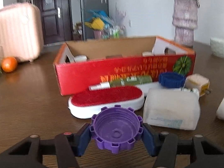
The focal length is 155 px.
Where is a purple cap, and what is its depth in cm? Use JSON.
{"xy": [116, 130], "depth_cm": 14.9}
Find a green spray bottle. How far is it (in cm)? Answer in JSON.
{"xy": [123, 82], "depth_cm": 30.4}
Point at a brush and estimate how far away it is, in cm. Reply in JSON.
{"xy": [106, 100], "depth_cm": 25.1}
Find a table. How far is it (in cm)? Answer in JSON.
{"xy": [13, 112], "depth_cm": 26.6}
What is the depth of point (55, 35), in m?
4.355
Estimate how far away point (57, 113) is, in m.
0.268
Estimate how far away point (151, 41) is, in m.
0.541
